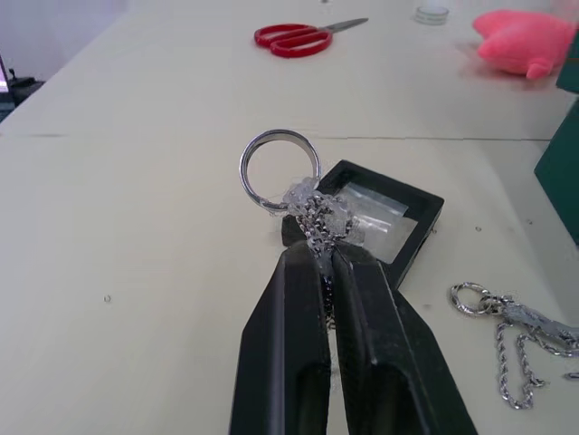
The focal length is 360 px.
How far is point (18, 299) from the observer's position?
192 mm

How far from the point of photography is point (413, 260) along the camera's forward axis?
0.201 m

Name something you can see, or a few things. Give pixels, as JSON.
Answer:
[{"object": "chain", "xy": [317, 218]}]

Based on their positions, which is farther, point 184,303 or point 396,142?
point 396,142

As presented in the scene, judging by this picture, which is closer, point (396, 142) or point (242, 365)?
point (242, 365)

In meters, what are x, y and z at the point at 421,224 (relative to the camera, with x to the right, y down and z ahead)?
(0.072, 0.004, 0.197)

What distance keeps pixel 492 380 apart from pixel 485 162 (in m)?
0.165

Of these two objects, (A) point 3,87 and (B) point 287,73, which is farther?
(A) point 3,87

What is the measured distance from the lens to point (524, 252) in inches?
8.01

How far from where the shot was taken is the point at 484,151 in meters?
0.271

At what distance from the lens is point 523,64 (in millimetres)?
334

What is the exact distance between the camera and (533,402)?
0.147 meters

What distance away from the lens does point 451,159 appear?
0.267 m

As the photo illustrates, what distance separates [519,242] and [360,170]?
0.338ft

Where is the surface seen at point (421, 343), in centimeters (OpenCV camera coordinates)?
(2.3, 2.3, 6.3)

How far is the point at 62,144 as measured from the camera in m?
0.302

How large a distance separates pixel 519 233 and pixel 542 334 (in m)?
0.068

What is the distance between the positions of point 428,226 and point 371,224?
0.033 metres
